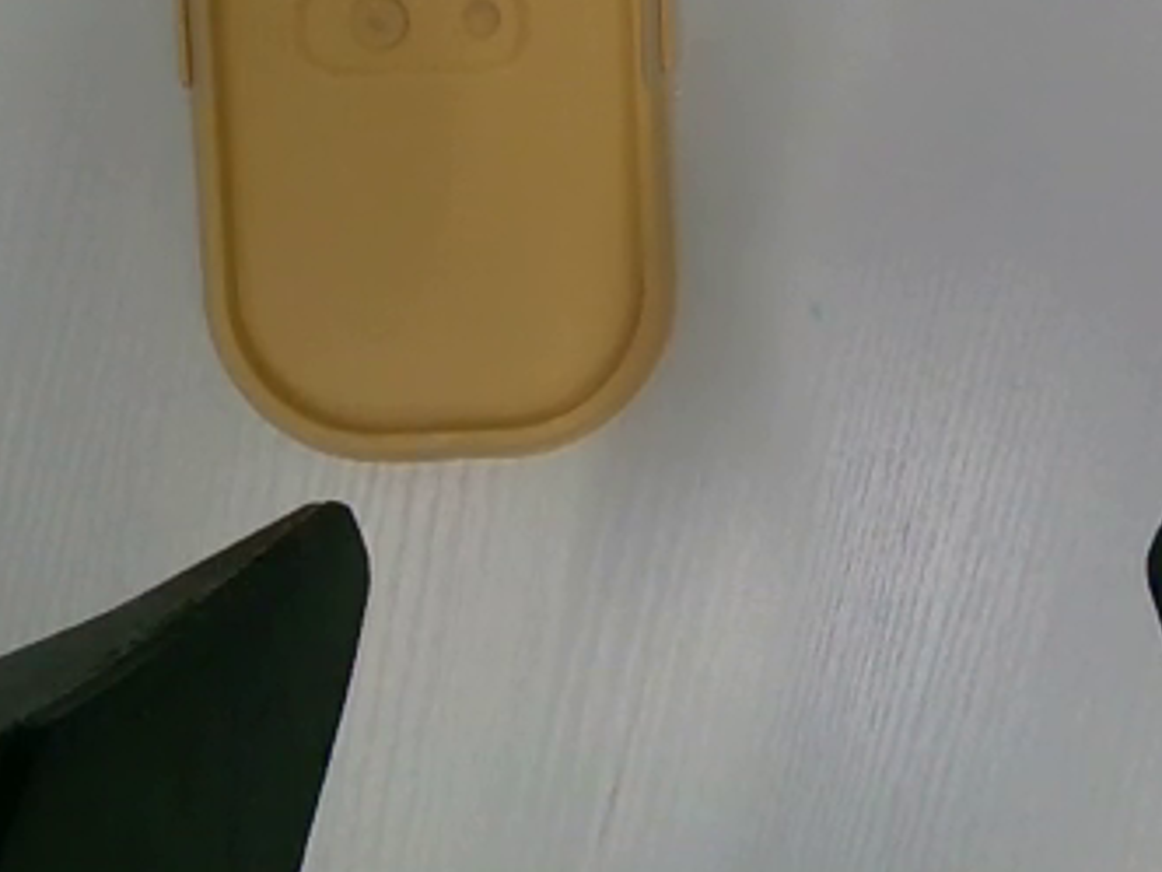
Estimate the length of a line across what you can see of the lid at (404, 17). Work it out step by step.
True span: about 10.1 cm
Edge pixels: (187, 25), (666, 9)
Span in the image = sqrt((666 - 187)^2 + (25 - 9)^2) = 479 px
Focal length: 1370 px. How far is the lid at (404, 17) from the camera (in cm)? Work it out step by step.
Distance = focal length * true span / span in the image = 1370 * 10.1 / 479 = 28.9 cm
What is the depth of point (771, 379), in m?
0.307
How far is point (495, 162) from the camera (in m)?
0.293
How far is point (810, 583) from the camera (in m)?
0.310
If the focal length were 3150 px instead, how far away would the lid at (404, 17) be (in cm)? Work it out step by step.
Distance = focal length * true span / span in the image = 3150 * 10.1 / 479 = 66.4 cm
